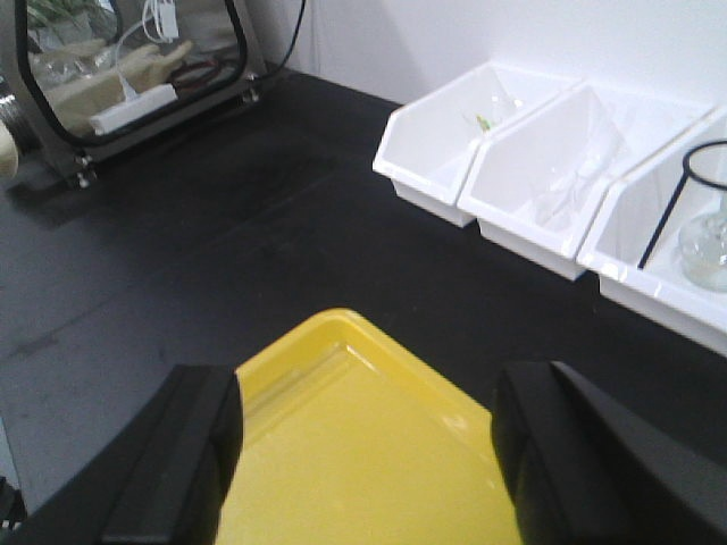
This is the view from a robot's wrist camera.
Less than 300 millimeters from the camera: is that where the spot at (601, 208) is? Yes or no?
no
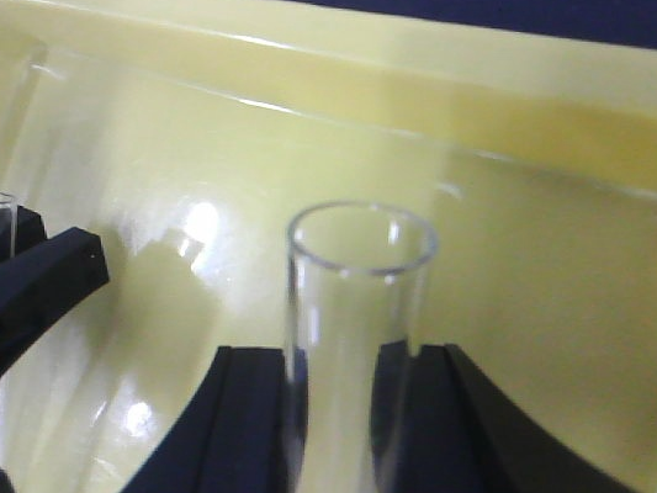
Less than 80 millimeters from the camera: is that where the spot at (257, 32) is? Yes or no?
no
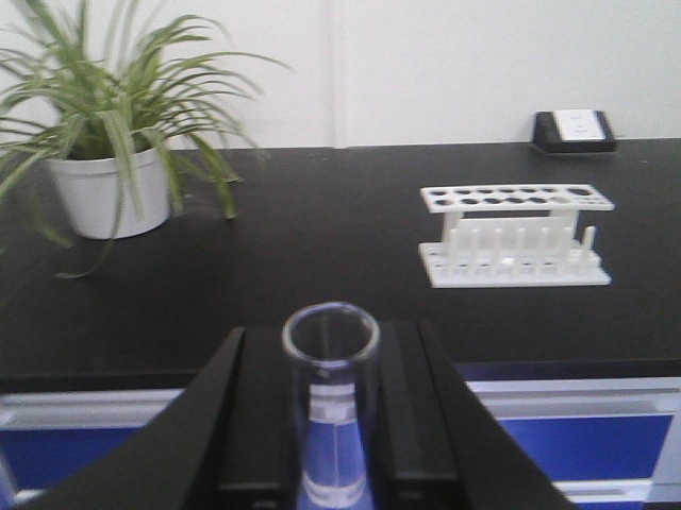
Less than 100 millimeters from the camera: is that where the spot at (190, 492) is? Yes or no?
yes
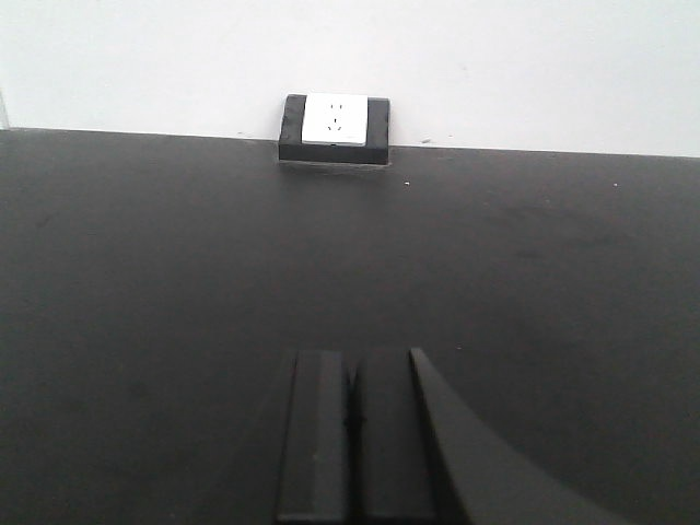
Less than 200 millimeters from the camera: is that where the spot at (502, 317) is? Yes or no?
no
